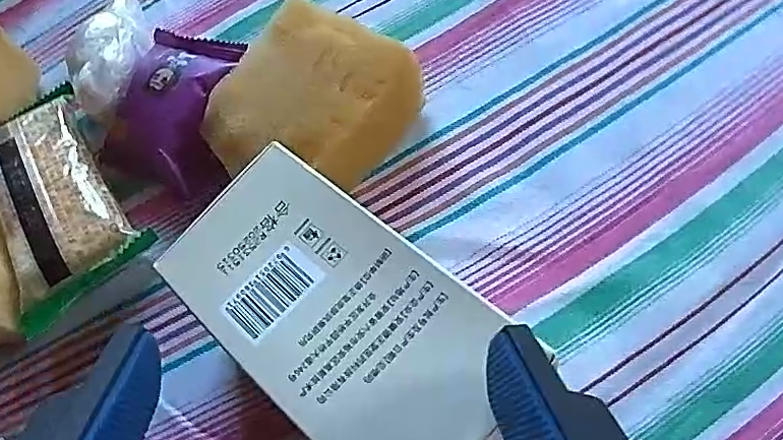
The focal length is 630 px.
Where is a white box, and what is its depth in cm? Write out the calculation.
Pixel: (352, 328)
Opposite edges: (278, 408), (425, 253)
Span in the image = sqrt((425 - 278)**2 + (408 - 253)**2) = 214 px
Real span ~ 5.0 cm
Depth = focal length * real span / span in the image = 630 * 5.0 / 214 = 14.7 cm
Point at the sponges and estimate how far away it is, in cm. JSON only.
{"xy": [316, 89], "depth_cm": 20.7}
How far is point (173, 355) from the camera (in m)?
0.206
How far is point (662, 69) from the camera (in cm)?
20.4
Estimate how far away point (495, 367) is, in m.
0.113
